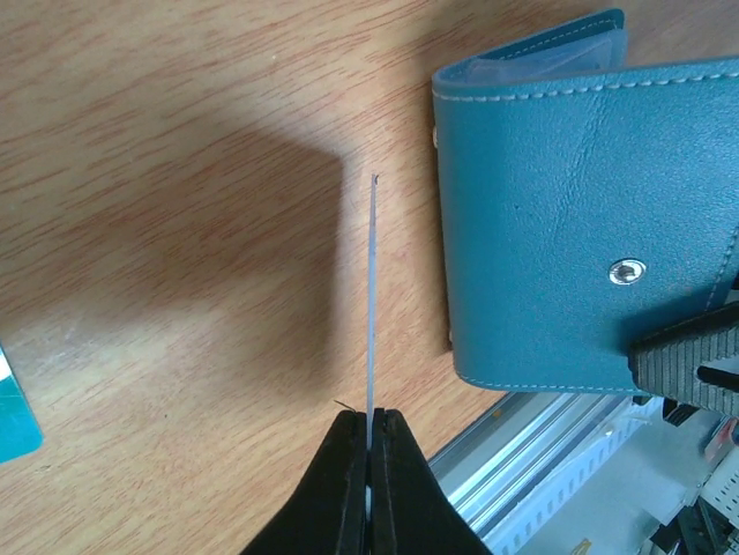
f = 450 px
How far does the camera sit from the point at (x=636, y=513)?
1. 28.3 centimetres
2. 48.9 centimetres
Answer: 2
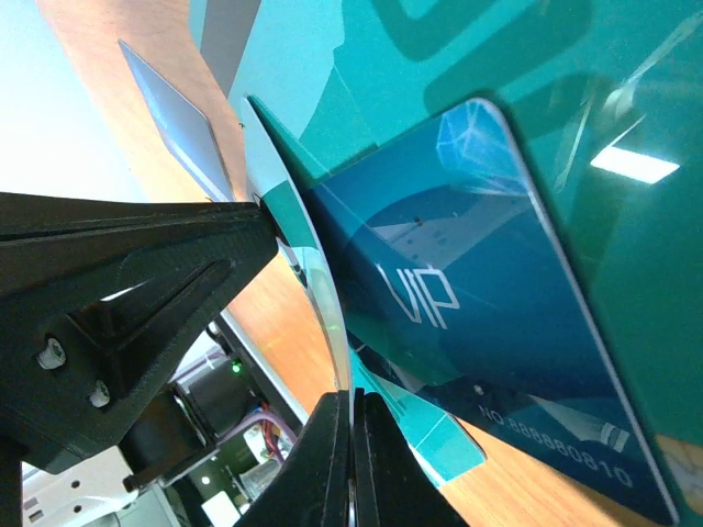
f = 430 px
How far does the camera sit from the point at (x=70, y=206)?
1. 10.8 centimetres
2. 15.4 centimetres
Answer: 1
